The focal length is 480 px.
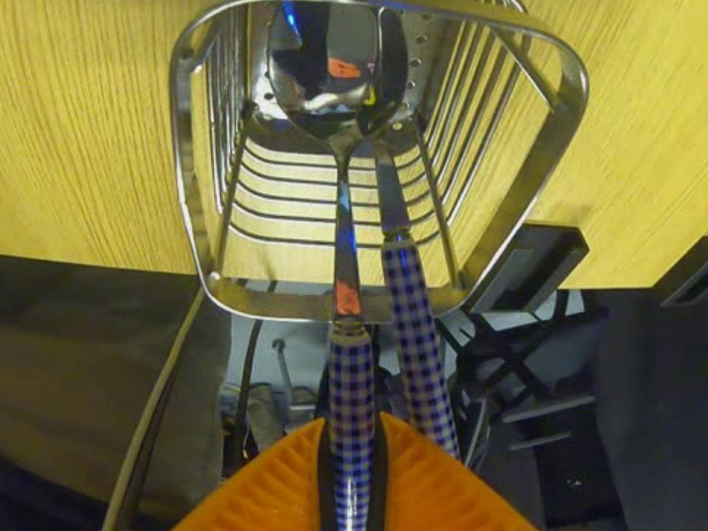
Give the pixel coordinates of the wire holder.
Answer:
(314,219)

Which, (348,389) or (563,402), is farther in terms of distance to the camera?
(563,402)

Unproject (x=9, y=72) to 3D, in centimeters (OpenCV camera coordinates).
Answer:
(-15.9, -9.7, 16.1)

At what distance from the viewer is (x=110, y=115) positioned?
0.191m

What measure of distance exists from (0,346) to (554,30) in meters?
0.443

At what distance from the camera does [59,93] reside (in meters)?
0.176

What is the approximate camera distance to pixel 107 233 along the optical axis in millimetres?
264

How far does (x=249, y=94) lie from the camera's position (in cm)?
17.1

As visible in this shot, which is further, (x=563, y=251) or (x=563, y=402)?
(x=563, y=402)

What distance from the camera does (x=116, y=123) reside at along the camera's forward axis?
0.196m

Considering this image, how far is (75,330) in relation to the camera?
352mm

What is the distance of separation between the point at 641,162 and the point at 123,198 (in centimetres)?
29.1

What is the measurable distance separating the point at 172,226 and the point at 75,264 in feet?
0.685

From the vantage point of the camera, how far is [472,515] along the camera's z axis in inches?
3.39

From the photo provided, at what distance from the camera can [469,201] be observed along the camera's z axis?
26.0cm

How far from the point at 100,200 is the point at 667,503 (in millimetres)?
1107

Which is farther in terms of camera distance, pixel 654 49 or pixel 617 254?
pixel 617 254

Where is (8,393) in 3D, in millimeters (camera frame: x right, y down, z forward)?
(-257, 115, 280)
